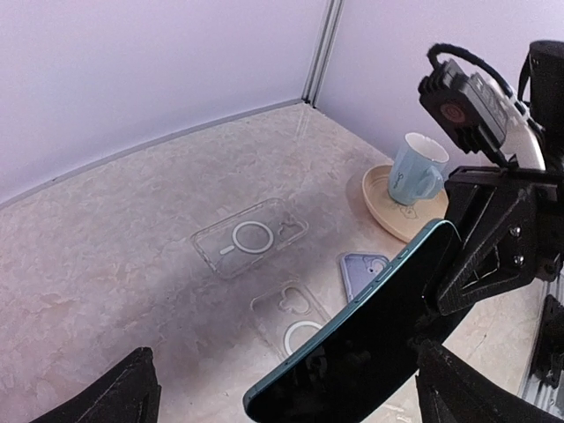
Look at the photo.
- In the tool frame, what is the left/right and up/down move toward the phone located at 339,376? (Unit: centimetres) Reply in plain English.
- Translate 2.8 cm to the right and 5.2 cm down.
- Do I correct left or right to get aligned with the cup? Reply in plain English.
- Right, no doubt.
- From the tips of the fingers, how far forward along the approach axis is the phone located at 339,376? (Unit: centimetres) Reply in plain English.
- Something like 2.9 cm.
